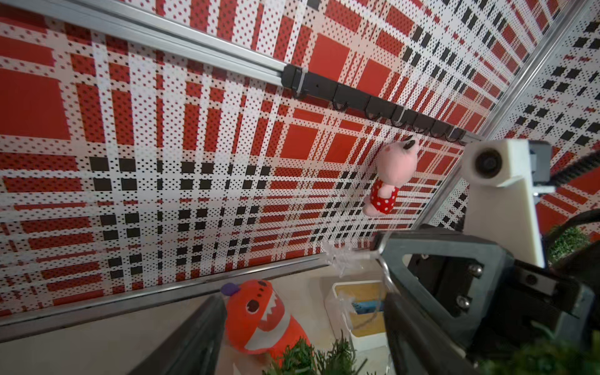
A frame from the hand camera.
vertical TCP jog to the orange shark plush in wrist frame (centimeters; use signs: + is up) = -28.5
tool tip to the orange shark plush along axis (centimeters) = 16.1
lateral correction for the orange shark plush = left
